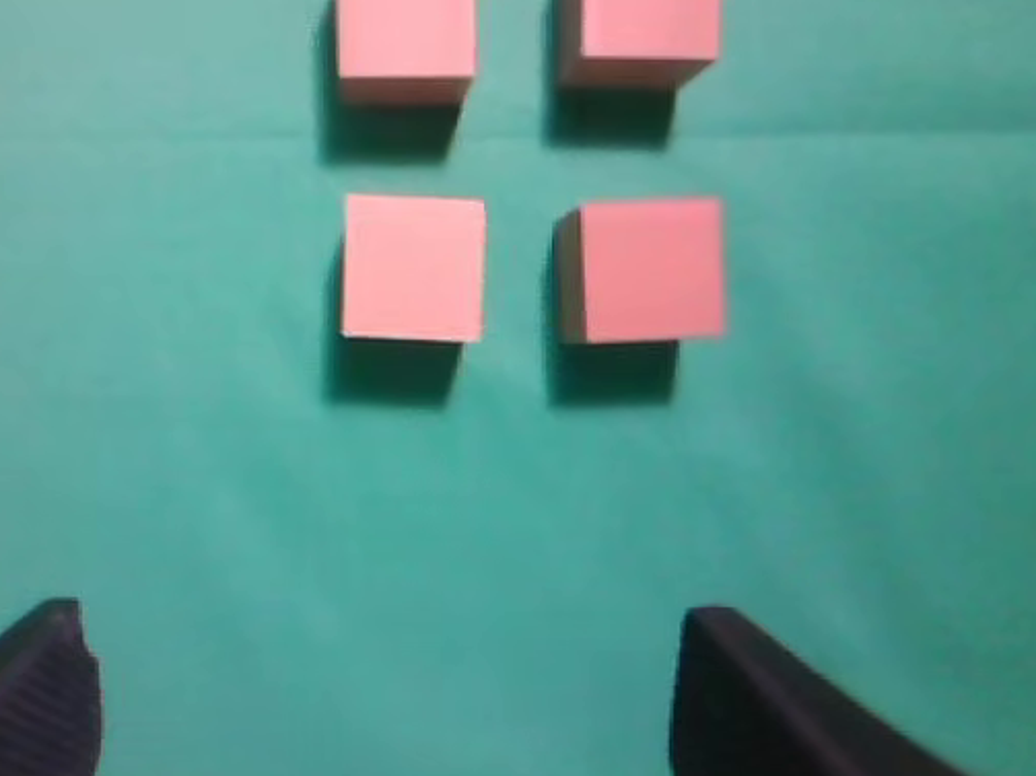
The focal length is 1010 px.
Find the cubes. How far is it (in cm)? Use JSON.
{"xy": [410, 266], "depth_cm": 21.8}
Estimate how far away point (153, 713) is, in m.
0.253
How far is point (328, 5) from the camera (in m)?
0.246
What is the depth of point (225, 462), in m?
0.251
